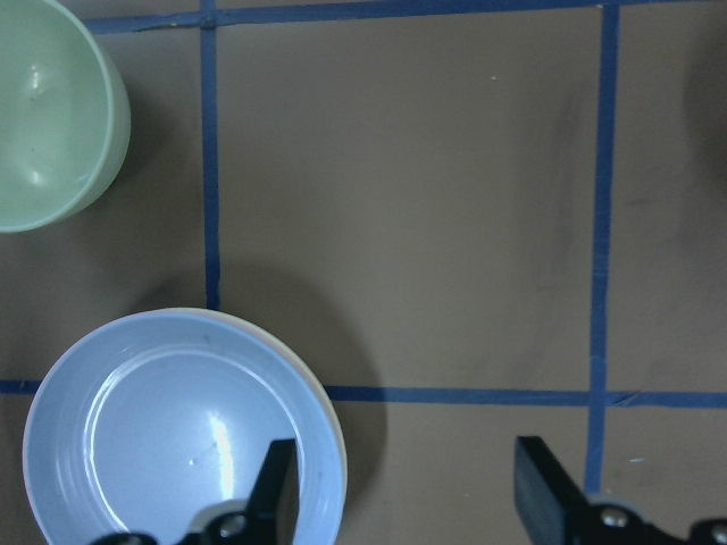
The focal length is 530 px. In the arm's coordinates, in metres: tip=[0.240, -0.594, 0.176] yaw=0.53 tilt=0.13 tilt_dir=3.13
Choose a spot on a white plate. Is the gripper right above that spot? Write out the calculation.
White plate: pixel (155, 419)
Going straight down, the gripper lands at: (417, 357)
Error right in the picture ~ -0.175 m
Error up in the picture ~ -0.043 m
Picture right, in the arm's axes = (cos(yaw), sin(yaw)) = (cos(0.53), sin(0.53)) = (0.863, 0.506)
Picture up, in the arm's axes = (-sin(yaw), cos(yaw)) = (-0.506, 0.863)
Move = error right * picture right + error up * picture up = -0.175 * (0.863, 0.506) + (-0.043) * (-0.506, 0.863) = (-0.129, -0.126) m
Target = tip + move = (0.240, -0.594) + (-0.129, -0.126) = (0.111, -0.720) m
Distance to move = sqrt((-0.129)**2 + (-0.126)**2) = 0.180 m
Lined up (within 0.02 m)? 0.180 >= 0.02, so no
